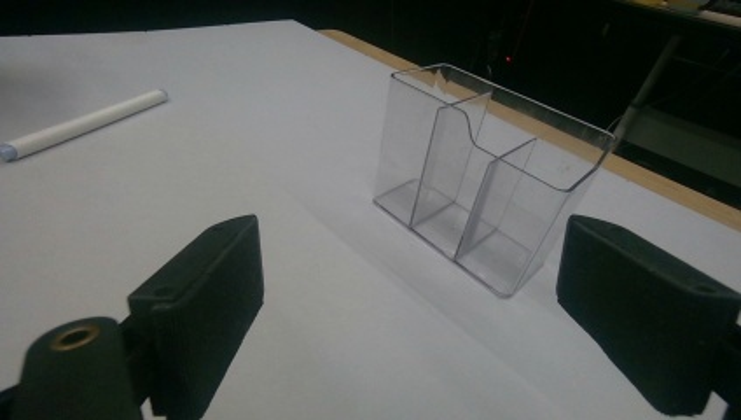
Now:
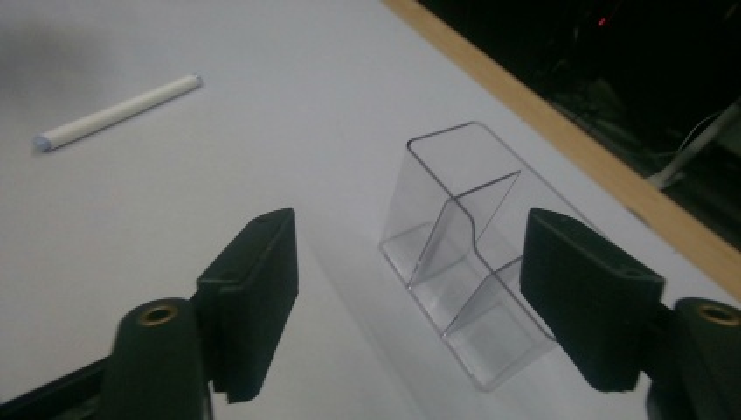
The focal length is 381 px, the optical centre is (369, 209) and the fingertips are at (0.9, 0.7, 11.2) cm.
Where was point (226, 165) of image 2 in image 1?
[205, 158]
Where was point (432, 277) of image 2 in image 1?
[430, 218]
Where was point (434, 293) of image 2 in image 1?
[435, 229]
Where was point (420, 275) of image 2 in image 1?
[418, 218]
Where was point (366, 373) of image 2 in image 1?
[390, 300]
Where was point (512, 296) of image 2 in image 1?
[523, 174]
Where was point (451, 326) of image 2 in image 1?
[461, 246]
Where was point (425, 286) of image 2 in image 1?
[426, 225]
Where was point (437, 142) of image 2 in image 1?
[416, 76]
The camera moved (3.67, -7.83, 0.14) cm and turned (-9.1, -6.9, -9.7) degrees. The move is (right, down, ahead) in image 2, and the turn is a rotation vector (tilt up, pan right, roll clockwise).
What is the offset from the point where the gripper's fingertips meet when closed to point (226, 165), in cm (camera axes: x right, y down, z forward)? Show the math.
In image 1: (205, 158)
Lens distortion: small
With the camera's turn undone = (205, 158) rotated by (9.1, 6.9, 9.7) degrees = (267, 75)
Disparity in y = 75 - 165 = -90 px
Pixels from centre = 75 - 209 = -134 px
Depth = (focal length * move down - pixels from centre * move ahead) / disparity = (381 * (-7.83) - (-134) * 0.14) / (-90) = (-2983.23 - (-18.76)) / (-90) = -2964.47 / (-90) = 32.9 cm
Right of the camera = (x - centre x) * depth / focal length = (226 - 369) * 32.9 / 381 = -12.3 cm
Down from the camera = (y - centre y) * depth / focal length = (165 - 209) * 32.9 / 381 = -3.8 cm
Offset = (right, down, depth) - fingertips = (-12.3, -3.8, 32.9) - (0.9, 0.7, 11.2) = (-13.2, -4.5, 21.7) cm
Between the fingers? no
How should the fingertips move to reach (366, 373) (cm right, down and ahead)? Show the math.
In image 1: (390, 300)
Lens distortion: small
With the camera's turn undone = (390, 300) rotated by (9.1, 6.9, 9.7) degrees = (425, 245)
Disparity in y = 245 - 373 = -128 px
Pixels from centre = 245 - 209 = 36 px
Depth = (focal length * move down - pixels from centre * move ahead) / disparity = (381 * (-7.83) - 36 * 0.14) / (-128) = (-2983.23 - 5.04) / (-128) = -2988.27 / (-128) = 23.3 cm
Right of the camera = (x - centre x) * depth / focal length = (366 - 369) * 23.3 / 381 = -0.2 cm
Down from the camera = (y - centre y) * depth / focal length = (373 - 209) * 23.3 / 381 = 10.0 cm
Offset = (right, down, depth) - fingertips = (-0.2, 10.0, 23.3) - (0.9, 0.7, 11.2) = (-1.1, 9.3, 12.1) cm
Between the fingers? no
